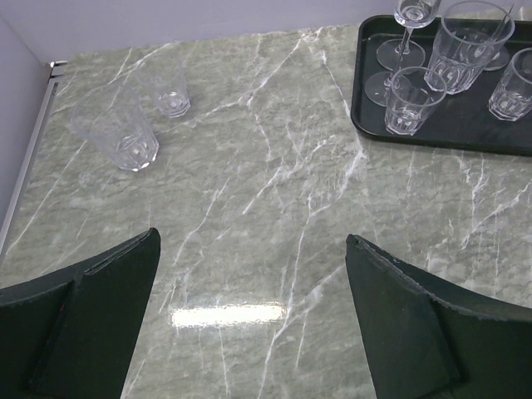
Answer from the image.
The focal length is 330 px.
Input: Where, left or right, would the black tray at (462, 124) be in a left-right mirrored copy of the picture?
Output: left
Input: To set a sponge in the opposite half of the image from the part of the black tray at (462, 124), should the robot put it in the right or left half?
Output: left
